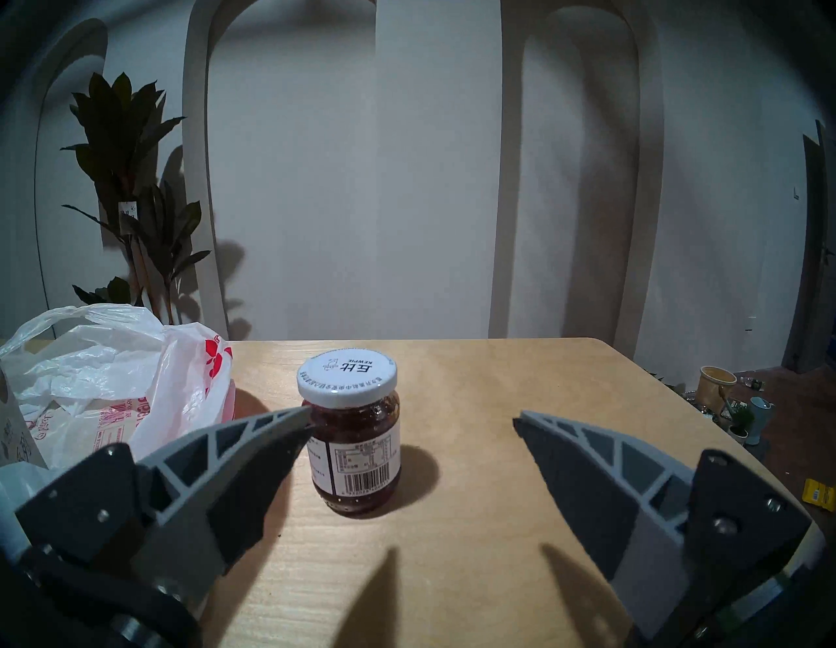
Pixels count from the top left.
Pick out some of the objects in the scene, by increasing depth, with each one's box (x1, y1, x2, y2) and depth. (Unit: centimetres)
- glass jam jar: [297, 348, 401, 515]; 16.6 cm
- tan bucket: [695, 366, 737, 415]; 132.5 cm

